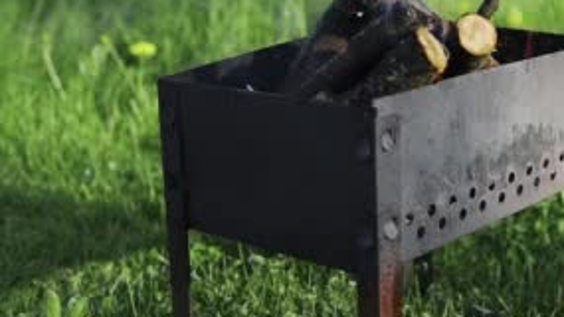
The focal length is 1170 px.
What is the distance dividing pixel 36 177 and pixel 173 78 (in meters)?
1.49

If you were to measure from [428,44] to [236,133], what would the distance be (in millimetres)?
390

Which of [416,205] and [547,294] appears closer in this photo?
[416,205]

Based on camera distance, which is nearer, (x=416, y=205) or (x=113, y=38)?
(x=416, y=205)

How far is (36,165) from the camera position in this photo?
3689 millimetres

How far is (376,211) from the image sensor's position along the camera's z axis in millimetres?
1966

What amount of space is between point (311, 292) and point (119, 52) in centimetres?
193

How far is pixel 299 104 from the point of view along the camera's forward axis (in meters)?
2.03

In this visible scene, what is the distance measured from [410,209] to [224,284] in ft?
3.21

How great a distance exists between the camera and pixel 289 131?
2.06 meters

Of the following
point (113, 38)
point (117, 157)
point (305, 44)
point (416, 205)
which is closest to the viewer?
point (416, 205)

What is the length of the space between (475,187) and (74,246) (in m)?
1.41

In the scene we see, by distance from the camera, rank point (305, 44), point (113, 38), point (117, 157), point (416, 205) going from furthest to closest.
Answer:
point (113, 38) → point (117, 157) → point (305, 44) → point (416, 205)

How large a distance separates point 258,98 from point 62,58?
7.85 feet

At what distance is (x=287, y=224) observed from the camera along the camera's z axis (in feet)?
6.98

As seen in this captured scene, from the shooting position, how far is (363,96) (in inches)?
84.3

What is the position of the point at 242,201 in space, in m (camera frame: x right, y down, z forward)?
(-0.07, 0.08, 2.20)

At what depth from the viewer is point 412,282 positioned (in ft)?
9.51

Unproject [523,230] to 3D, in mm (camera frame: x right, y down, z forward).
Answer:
(662, 199, 3187)

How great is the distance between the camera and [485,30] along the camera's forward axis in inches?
83.2

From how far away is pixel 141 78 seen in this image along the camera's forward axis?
3956 millimetres

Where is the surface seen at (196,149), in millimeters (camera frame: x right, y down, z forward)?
(-160, -17, 2242)
